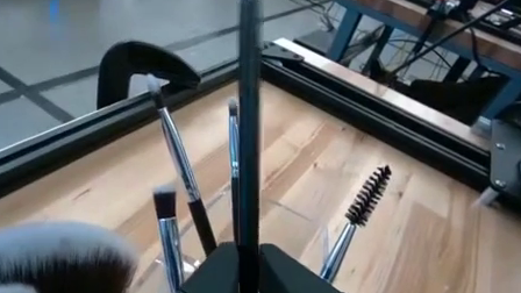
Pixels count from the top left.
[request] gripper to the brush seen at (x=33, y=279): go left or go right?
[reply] Left.
